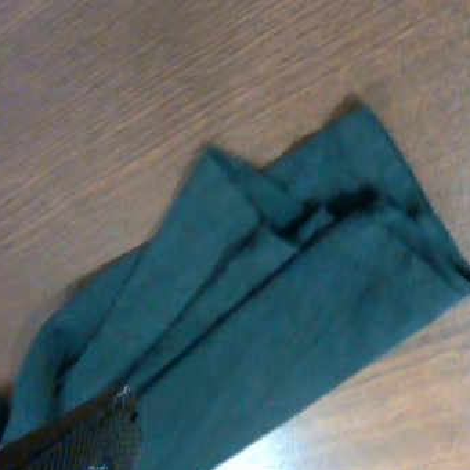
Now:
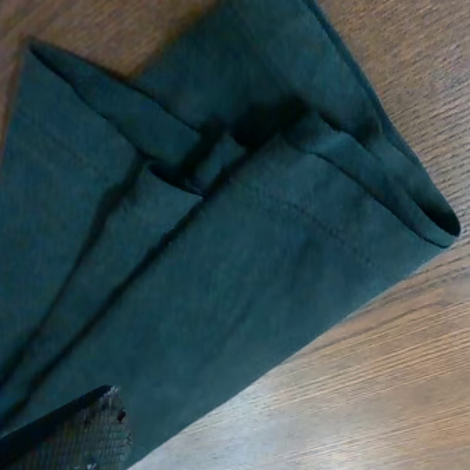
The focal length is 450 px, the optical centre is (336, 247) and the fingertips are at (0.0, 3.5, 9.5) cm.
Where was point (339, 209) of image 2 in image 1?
[393, 262]
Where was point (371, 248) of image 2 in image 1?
[413, 292]
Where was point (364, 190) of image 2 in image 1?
[411, 249]
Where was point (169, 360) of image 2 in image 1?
[251, 376]
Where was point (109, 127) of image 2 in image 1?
[245, 200]
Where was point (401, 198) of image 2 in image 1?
[436, 256]
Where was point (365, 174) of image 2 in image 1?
[412, 239]
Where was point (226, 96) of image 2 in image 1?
[324, 184]
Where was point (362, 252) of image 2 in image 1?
[407, 295]
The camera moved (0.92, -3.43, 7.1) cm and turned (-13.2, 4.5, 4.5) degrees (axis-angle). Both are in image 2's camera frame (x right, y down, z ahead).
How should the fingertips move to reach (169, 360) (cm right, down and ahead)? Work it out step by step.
Match in image 1: (251, 376)
Lens distortion: small
Without the rotation = (251, 376) rotated by (13.2, -4.5, -4.5) degrees = (224, 278)
Shift in y = 278 - 360 = -82 px
Pixels from centre = 278 - 247 = 31 px
Depth = (focal length * move down - pixels from centre * move ahead) / shift = (450 * (-3.43) - 31 * 7.1) / (-82) = (-1543.5 - 220.1) / (-82) = -1763.6 / (-82) = 21.5 cm
Right of the camera = (x - centre x) * depth / focal length = (169 - 336) * 21.5 / 450 = -8.0 cm
Down from the camera = (y - centre y) * depth / focal length = (360 - 247) * 21.5 / 450 = 5.4 cm
Offset = (right, down, depth) - fingertips = (-8.0, 5.4, 21.5) - (0.0, 3.5, 9.5) = (-8.0, 1.9, 12.0) cm
Would closing now pinch that exact spot? no
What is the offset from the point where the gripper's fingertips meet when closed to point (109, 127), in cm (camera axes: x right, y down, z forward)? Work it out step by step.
Match in image 1: (245, 200)
Lens distortion: small
Without the rotation = (245, 200) rotated by (13.2, -4.5, -4.5) degrees = (194, 98)
Shift in x = 194 - 109 = 85 px
Pixels from centre = 194 - 336 = -142 px
Depth = (focal length * move right - pixels from centre * move ahead) / shift = (450 * 0.92 - (-142) * 7.1) / 85 = (414 - (-1008.2)) / 85 = 1422.2 / 85 = 16.7 cm
Right of the camera = (x - centre x) * depth / focal length = (109 - 336) * 16.7 / 450 = -8.4 cm
Down from the camera = (y - centre y) * depth / focal length = (127 - 247) * 16.7 / 450 = -4.5 cm
Offset = (right, down, depth) - fingertips = (-8.4, -4.5, 16.7) - (0.0, 3.5, 9.5) = (-8.4, -8.0, 7.2) cm
Would closing now pinch that exact spot? no
